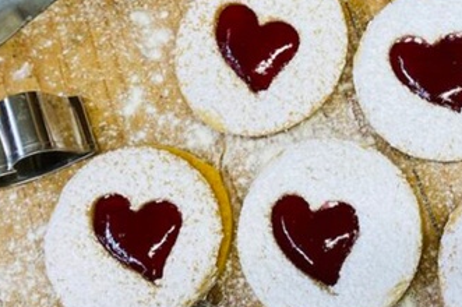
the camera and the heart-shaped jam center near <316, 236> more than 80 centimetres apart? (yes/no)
No.
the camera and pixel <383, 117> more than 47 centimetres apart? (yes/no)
No.
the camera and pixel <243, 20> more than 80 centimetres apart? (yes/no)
No.
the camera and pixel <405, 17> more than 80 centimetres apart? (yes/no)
No.
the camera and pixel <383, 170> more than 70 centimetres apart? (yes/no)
No.
